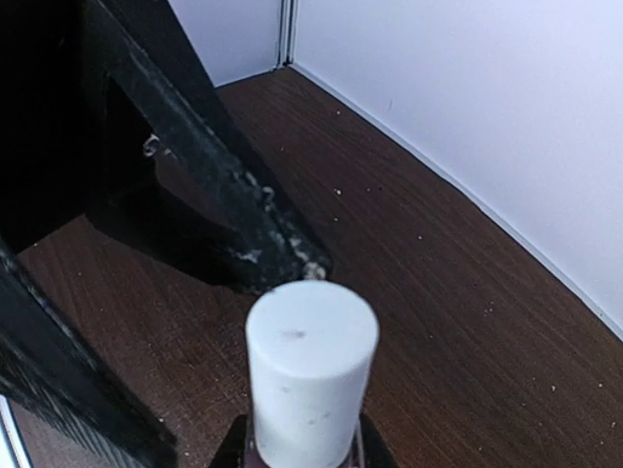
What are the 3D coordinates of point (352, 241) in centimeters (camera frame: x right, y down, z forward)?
(5.5, 1.1, 55.6)

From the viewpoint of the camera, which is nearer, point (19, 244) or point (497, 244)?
point (19, 244)

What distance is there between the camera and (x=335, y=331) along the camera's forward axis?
4.5cm

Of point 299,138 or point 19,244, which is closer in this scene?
point 19,244

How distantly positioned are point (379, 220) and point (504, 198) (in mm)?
220

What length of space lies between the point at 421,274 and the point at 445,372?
5.52 inches

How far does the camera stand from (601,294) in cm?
52.8

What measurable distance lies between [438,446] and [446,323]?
6.22 inches

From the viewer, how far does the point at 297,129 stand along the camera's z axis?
705 mm

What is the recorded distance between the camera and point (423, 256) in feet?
1.815

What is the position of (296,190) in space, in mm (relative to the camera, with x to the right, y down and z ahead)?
(-22, -64, 608)

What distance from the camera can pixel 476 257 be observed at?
0.564 meters

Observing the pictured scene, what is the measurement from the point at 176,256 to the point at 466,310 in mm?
483

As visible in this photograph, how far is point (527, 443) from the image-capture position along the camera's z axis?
393mm

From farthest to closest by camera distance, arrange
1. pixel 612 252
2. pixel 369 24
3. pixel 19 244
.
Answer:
pixel 369 24, pixel 612 252, pixel 19 244

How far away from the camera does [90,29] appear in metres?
0.070

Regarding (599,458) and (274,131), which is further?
(274,131)

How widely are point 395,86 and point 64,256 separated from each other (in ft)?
1.977

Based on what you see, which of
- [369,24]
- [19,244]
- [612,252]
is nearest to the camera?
[19,244]

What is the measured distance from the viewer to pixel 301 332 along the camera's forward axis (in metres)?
0.046

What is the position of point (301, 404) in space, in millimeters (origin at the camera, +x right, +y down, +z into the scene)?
(-1, 20, 46)

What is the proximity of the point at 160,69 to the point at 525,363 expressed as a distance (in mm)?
531

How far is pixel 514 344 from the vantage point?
1.564ft
